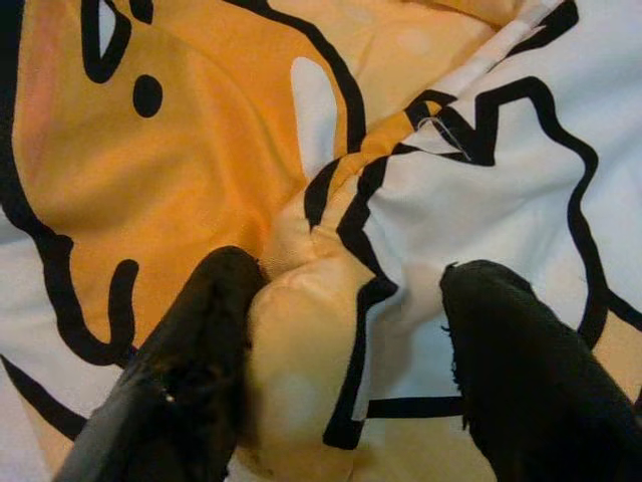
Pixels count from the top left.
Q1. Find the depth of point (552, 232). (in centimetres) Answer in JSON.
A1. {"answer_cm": 12.1}

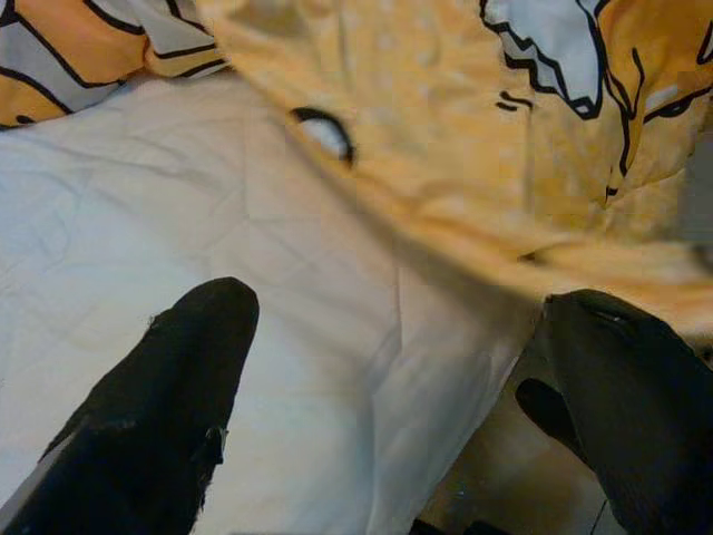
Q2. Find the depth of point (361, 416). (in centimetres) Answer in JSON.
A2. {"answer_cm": 25.6}

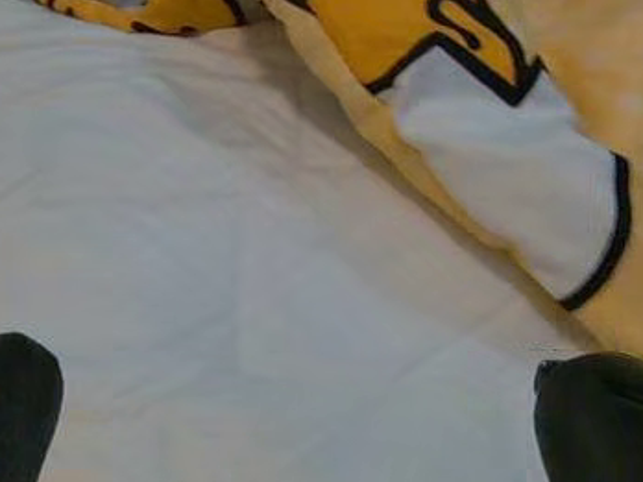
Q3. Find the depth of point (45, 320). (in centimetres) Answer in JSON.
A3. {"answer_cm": 29.4}

